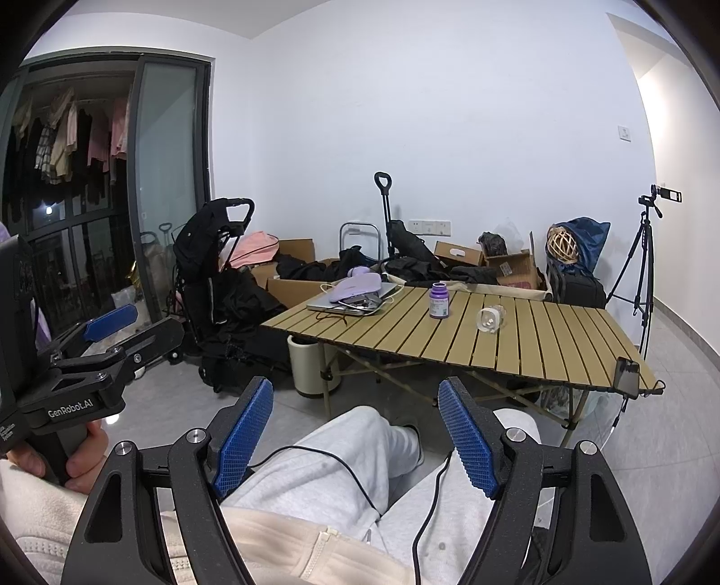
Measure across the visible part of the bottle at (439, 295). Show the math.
Physical size ≈ 10.9 cm
Edges: (439, 282), (439, 318)
Size in the image = 318 − 282 = 36 px
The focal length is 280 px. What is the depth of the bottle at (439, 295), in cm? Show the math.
Depth = focal length × physical size ÷ size in the image = 280 × 10.9 ÷ 36 = 84.8 cm
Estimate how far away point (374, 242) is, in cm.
173.2
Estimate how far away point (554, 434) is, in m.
0.794
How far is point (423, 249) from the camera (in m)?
1.409
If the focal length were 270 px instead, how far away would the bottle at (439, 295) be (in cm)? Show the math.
Depth = focal length × physical size ÷ size in the image = 270 × 10.9 ÷ 36 = 81.8 cm
